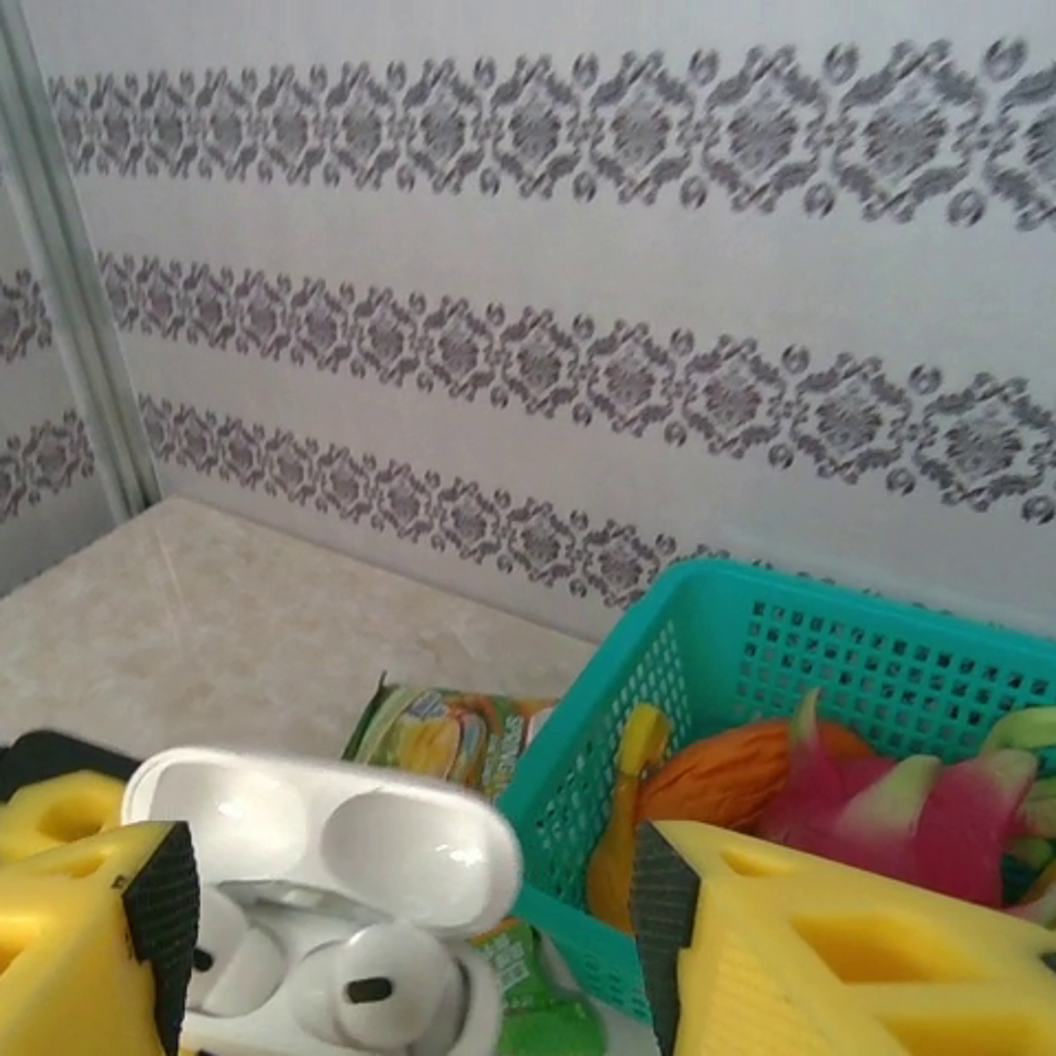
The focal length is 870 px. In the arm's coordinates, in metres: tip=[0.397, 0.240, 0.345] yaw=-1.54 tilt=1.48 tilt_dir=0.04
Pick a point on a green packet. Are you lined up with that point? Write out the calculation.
Green packet: pixel (551, 1021)
Spot straight below the gripper: (442, 1037)
Error right in the picture: about 0.033 m
Error up in the picture: about 0.156 m
Picture right, in the arm's axes = (cos(yaw), sin(yaw)) = (cos(-1.54), sin(-1.54)) = (0.031, -1.000)
Picture up, in the arm's axes = (-sin(yaw), cos(yaw)) = (1.000, 0.031)
Move = error right * picture right + error up * picture up = 0.033 * (0.031, -1.000) + 0.156 * (1.000, 0.031) = (0.157, -0.028) m
New position = tip + move = (0.397, 0.240) + (0.157, -0.028) = (0.554, 0.212) m
Distance to move = sqrt(0.157^2 + (-0.028)^2) = 0.159 m
Lined up (within 0.02 m)? 0.159 >= 0.02, so no
